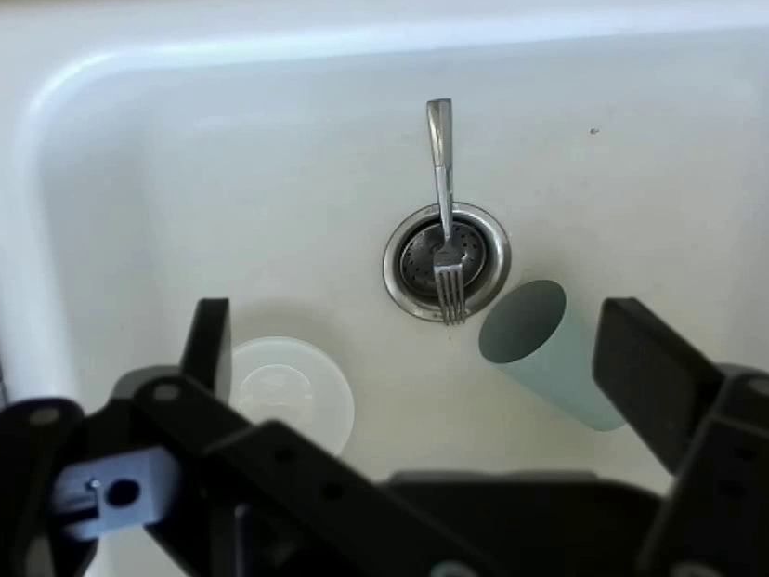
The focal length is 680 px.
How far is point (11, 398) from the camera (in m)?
0.428
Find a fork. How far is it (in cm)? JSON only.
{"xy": [446, 211], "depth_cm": 57.4}
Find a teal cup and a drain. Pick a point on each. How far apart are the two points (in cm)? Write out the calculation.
Teal cup: at (555, 363), depth ≈ 53.2 cm
Drain: at (420, 262), depth ≈ 59.1 cm
Gap in the image plane ≈ 12.2 cm
Depth gap = 59.1 - 53.2 = 5.9 cm
Distance = √(gap in the image plane² + depth gap²) = √(12.2² + 5.9²) = 13.6 cm
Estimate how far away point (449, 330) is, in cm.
60.8
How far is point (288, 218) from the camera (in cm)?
57.3
